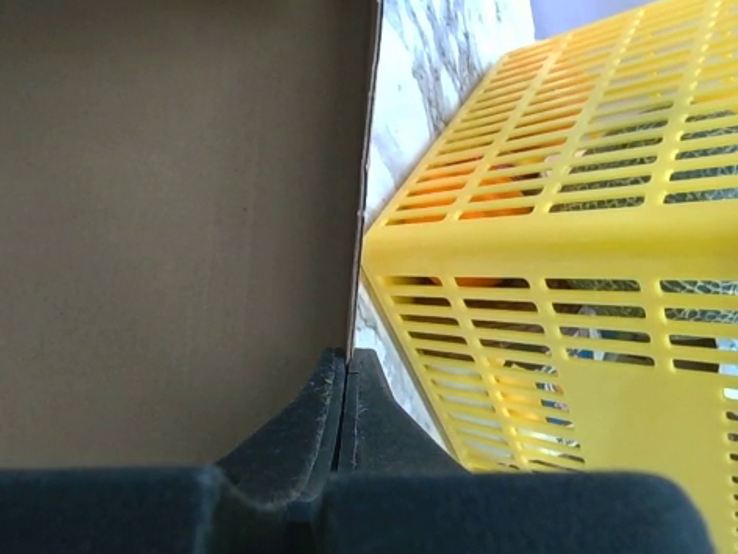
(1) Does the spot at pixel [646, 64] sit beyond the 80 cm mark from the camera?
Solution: No.
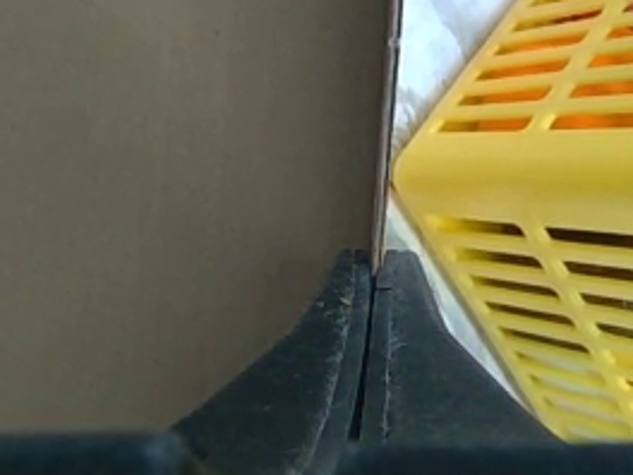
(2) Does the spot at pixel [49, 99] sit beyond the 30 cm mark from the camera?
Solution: No.
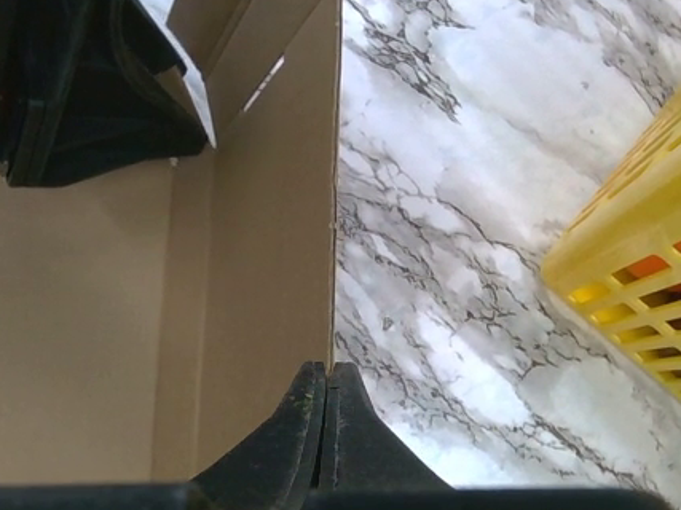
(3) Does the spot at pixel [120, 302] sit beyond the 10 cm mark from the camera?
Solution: Yes.
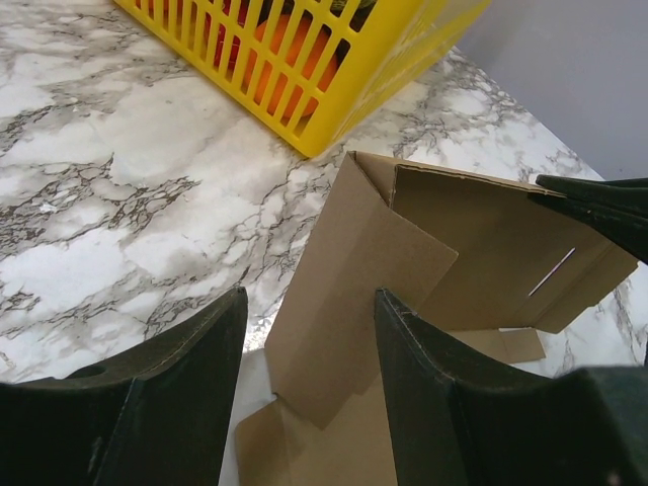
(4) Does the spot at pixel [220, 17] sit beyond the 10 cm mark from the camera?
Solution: Yes.
